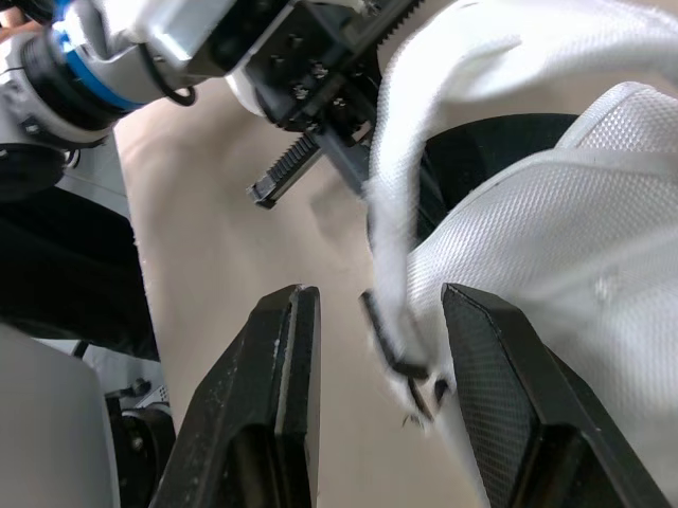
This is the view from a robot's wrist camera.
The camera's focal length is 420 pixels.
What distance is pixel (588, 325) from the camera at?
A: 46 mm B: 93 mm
B
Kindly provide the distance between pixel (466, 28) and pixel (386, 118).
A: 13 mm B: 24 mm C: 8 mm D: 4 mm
B
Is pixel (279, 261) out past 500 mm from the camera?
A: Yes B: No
B
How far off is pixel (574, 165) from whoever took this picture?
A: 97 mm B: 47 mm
A
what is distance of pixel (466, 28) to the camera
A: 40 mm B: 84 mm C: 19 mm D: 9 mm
B
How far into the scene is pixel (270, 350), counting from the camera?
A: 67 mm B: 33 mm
A
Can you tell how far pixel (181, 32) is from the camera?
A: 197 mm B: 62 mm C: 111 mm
C
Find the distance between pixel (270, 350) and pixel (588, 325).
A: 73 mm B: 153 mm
A
